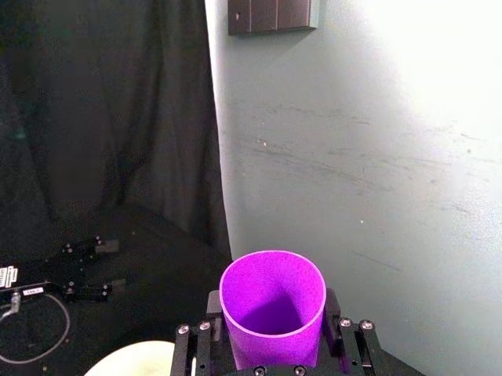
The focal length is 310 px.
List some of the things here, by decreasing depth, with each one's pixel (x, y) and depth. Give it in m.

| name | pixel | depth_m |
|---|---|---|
| black curtain | [105, 104] | 0.819 |
| white plate | [150, 358] | 0.362 |

